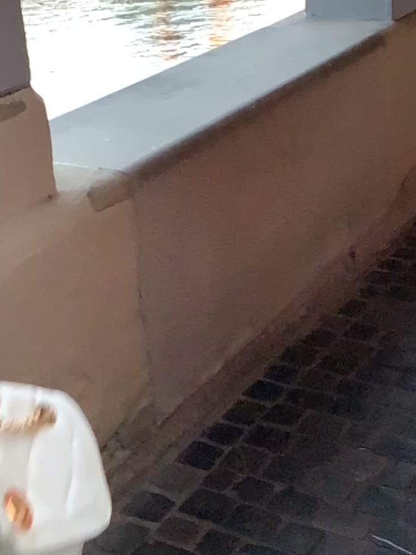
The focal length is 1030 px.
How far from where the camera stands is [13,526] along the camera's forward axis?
790 mm

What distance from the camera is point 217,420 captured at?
248 centimetres

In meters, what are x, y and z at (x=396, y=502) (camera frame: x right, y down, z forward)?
(0.38, 0.45, 2.15)

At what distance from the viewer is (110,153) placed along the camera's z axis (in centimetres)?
219

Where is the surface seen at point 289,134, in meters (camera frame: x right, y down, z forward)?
(0.21, -0.37, 2.63)

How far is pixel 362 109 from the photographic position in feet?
9.75

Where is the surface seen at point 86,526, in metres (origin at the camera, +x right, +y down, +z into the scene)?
(-0.10, 0.20, 0.86)

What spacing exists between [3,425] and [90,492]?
0.33 ft

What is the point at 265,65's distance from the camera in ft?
9.10

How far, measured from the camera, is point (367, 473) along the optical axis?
88.5 inches

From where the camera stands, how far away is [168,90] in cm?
260

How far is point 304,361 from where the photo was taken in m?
2.70

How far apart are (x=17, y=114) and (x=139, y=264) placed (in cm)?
45

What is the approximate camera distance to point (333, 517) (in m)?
2.13
